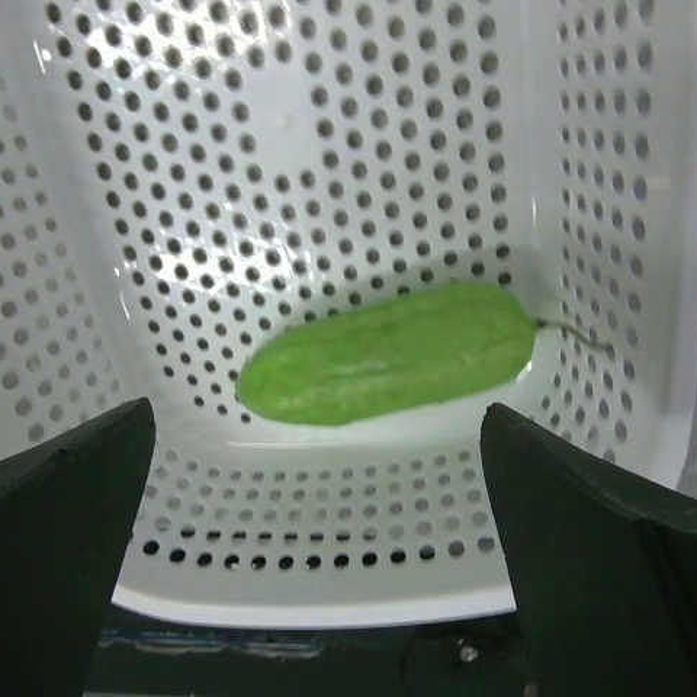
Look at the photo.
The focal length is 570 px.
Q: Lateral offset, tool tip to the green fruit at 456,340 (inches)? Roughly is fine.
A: Right: 2 inches.
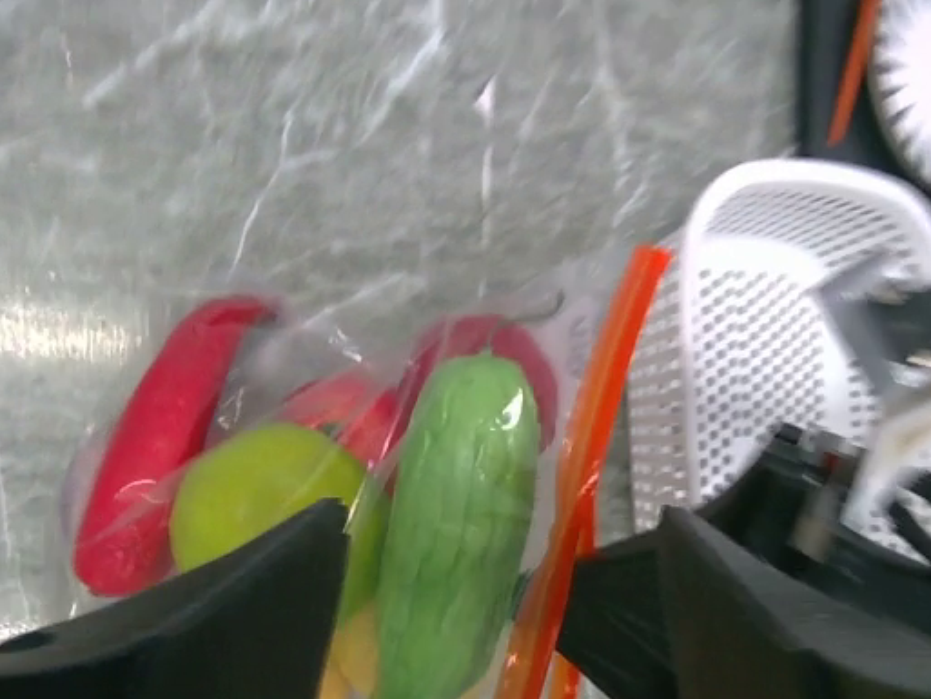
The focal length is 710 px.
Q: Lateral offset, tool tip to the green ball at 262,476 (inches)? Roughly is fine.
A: Left: 4 inches.
